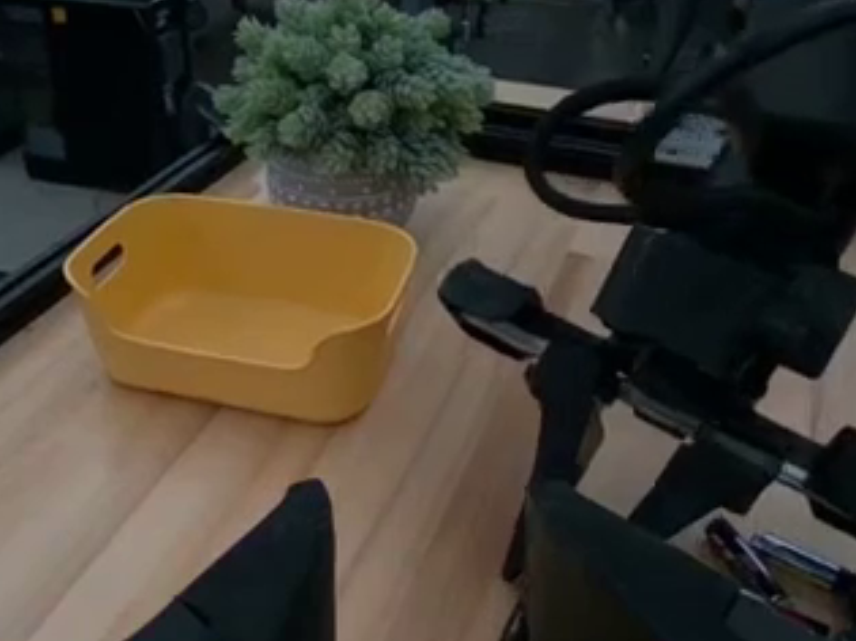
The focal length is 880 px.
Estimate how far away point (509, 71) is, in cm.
314.7
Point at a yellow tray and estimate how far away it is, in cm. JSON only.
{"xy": [240, 294], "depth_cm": 48.1}
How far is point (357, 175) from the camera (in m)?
0.479
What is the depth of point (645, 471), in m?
0.383
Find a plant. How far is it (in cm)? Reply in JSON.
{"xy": [349, 99], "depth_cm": 46.3}
